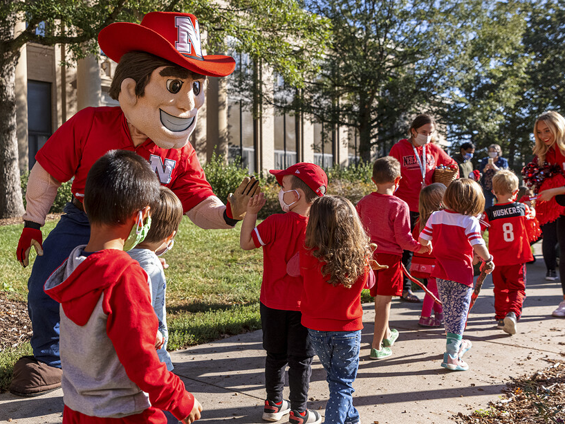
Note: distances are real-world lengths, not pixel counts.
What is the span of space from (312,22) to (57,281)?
46.1 feet

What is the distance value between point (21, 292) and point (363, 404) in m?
4.32

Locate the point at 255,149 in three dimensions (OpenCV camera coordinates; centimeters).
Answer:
(-132, -306, 2888)

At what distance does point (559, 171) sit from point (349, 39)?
18.8 metres

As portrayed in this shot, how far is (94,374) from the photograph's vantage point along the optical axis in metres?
2.06

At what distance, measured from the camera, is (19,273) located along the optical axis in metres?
7.50

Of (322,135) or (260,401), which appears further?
(322,135)

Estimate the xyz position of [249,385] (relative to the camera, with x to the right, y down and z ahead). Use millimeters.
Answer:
(-225, 1174, 4018)

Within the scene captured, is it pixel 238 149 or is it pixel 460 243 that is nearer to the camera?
pixel 460 243

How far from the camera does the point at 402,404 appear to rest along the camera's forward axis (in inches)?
146

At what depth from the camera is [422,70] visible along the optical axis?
24138 mm

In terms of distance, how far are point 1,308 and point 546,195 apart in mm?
5299

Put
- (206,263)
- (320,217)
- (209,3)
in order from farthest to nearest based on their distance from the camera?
(209,3)
(206,263)
(320,217)

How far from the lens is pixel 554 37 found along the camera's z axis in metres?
35.0

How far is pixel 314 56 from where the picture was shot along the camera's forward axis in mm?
16225

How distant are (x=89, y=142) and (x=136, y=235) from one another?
1410mm

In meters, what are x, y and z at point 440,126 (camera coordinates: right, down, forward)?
(7.40, -3.98, 28.11)

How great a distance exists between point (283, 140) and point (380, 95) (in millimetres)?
7393

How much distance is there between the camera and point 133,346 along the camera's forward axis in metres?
1.92

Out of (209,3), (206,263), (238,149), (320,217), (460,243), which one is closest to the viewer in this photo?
(320,217)

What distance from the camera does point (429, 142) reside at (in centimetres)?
641

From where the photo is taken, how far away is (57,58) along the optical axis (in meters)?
20.1

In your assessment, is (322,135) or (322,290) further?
(322,135)
